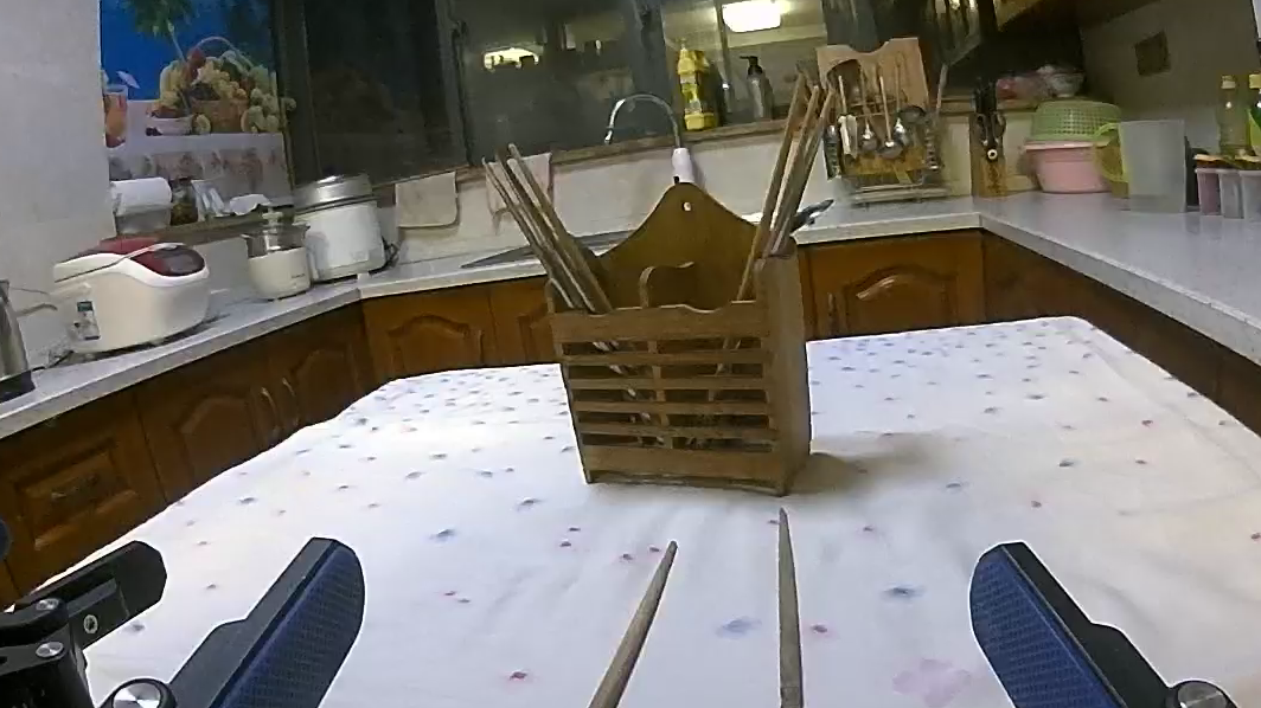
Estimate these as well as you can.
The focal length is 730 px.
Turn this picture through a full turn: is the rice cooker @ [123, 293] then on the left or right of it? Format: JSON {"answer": "left"}
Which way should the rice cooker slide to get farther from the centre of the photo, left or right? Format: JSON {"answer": "left"}
